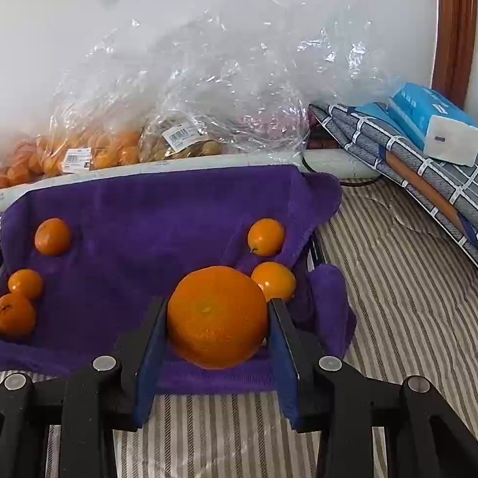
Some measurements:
If a person has spotted the small orange fruit at (13,312), is looking rightward in the picture the right advice for finding the big orange at (217,319)?
yes
If the photo were cut along a vertical line running between the small orange fruit at (13,312) and the big orange at (217,319), which piece would hold the small orange fruit at (13,312), the left or right one?
left
